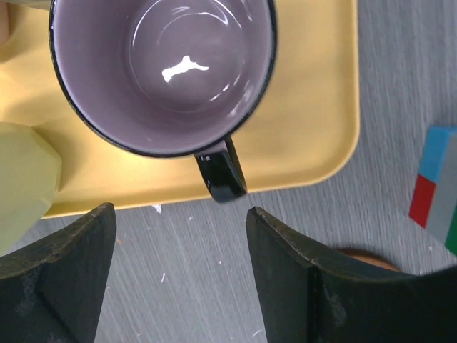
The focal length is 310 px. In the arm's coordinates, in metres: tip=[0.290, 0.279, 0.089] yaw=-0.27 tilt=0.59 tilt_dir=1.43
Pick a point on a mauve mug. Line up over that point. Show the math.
Mauve mug: pixel (163, 62)
Spot straight below the gripper: (190, 169)
Error right in the picture ≈ -0.012 m
Error up in the picture ≈ 0.070 m
Picture right, in the arm's axes = (cos(yaw), sin(yaw)) = (cos(-0.27), sin(-0.27)) = (0.964, -0.267)
Picture up, in the arm's axes = (-sin(yaw), cos(yaw)) = (0.267, 0.964)
Move = error right * picture right + error up * picture up = -0.012 * (0.964, -0.267) + 0.070 * (0.267, 0.964) = (0.007, 0.071) m
New position = tip + move = (0.290, 0.279) + (0.007, 0.071) = (0.297, 0.350) m
Length of the move = sqrt(0.007^2 + 0.071^2) = 0.071 m
Already lined up (within 0.02 m)? 0.071 >= 0.02, so no
